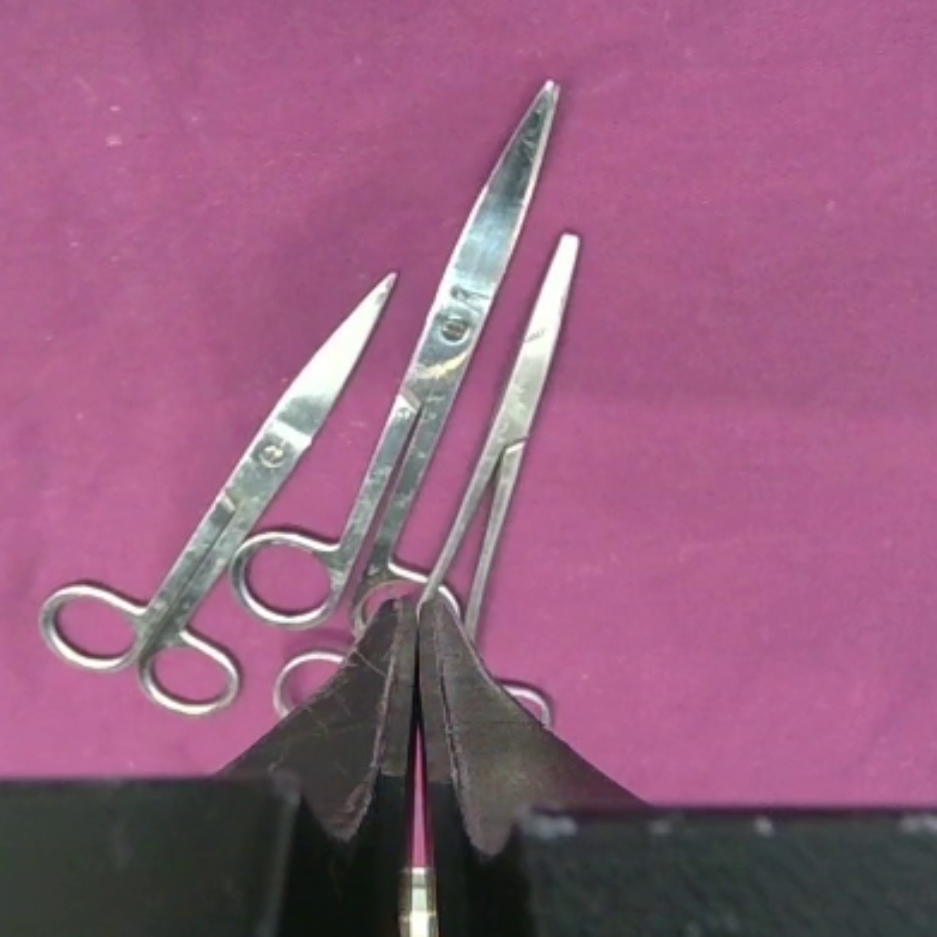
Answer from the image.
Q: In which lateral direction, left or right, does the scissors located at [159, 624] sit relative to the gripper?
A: Left
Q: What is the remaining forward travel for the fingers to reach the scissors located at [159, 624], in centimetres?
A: 4.6 centimetres
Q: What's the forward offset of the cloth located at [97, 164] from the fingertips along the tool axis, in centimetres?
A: 7.5 centimetres
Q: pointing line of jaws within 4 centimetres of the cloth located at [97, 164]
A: No
